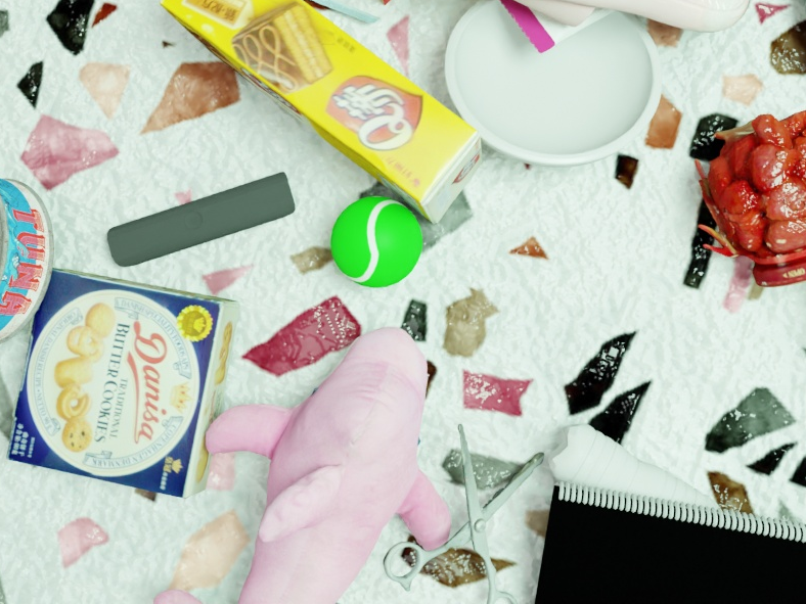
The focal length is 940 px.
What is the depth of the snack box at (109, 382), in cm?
69.4
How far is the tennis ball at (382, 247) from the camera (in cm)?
66.6
